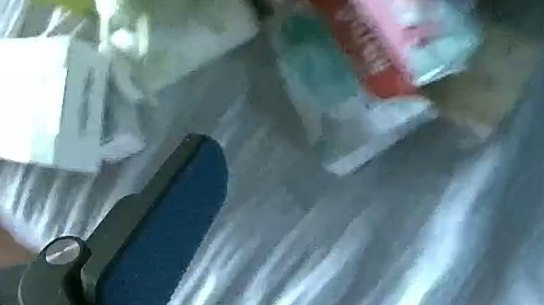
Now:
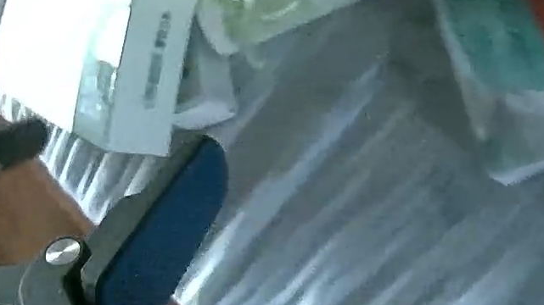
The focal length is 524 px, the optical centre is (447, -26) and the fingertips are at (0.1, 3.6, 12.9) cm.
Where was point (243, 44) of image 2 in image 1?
[145, 92]
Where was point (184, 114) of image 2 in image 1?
[107, 147]
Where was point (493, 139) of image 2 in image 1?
[323, 141]
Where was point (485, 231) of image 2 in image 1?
[332, 211]
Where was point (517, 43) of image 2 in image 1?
[332, 70]
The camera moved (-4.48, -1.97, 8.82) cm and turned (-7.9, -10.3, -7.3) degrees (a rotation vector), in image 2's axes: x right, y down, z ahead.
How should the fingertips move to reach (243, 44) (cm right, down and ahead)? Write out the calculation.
Match in image 1: (145, 92)
Lens distortion: too large to triangulate
Depth by eye ≈ 22.3 cm
Right of the camera ≈ -9.2 cm
Down from the camera ≈ 3.2 cm
From the fingertips = (right, down, depth) - fingertips = (-9.2, 3.2, 22.3) - (0.1, 3.6, 12.9) = (-9.3, -0.4, 9.4) cm
Between the fingers? no
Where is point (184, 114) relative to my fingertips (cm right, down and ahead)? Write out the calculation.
Match in image 1: (107, 147)
Lens distortion: too large to triangulate
Depth by eye ≈ 20.8 cm
Right of the camera ≈ -11.8 cm
Down from the camera ≈ 6.3 cm
From the fingertips = (right, down, depth) - fingertips = (-11.8, 6.3, 20.8) - (0.1, 3.6, 12.9) = (-11.9, 2.7, 7.9) cm
Between the fingers? no
